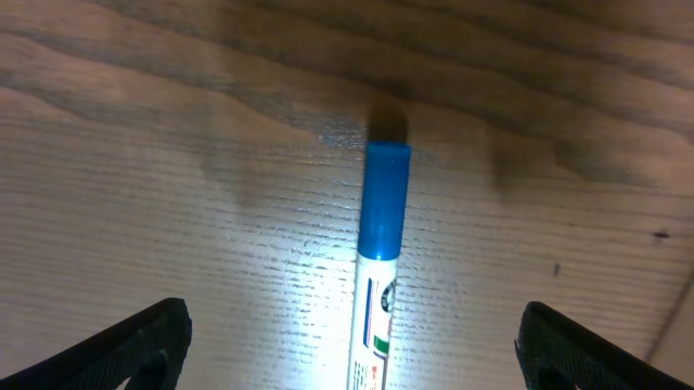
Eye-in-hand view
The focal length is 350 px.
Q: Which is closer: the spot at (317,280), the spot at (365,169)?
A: The spot at (365,169)
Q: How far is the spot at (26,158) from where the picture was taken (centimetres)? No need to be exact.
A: 13 cm
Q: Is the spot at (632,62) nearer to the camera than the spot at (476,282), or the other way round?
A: The spot at (632,62)
